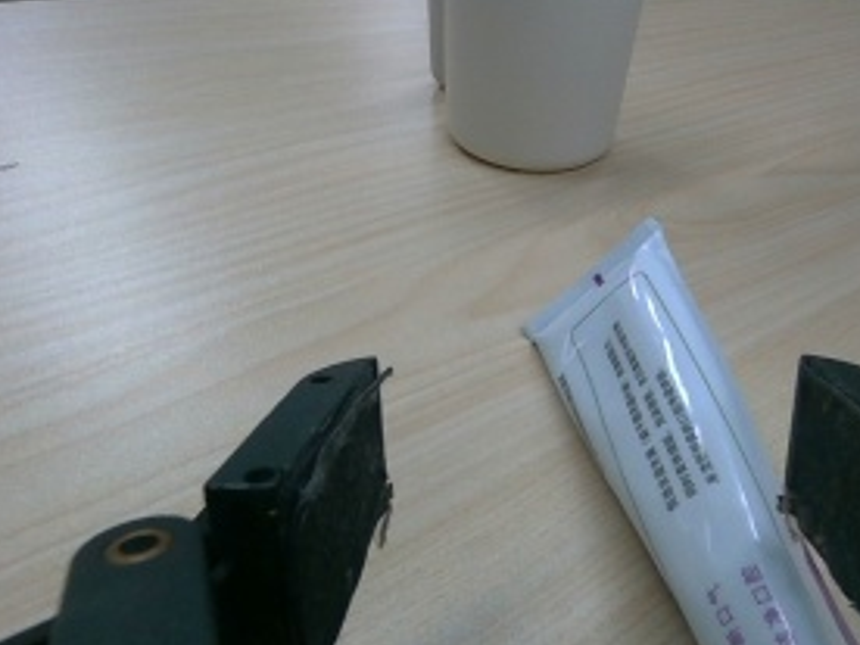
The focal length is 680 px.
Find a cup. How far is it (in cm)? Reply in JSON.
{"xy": [534, 35], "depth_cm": 22.0}
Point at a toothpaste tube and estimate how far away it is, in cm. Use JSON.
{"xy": [621, 334], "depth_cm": 15.3}
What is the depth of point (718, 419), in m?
0.125
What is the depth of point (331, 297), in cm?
18.9
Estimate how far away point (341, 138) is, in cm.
26.6
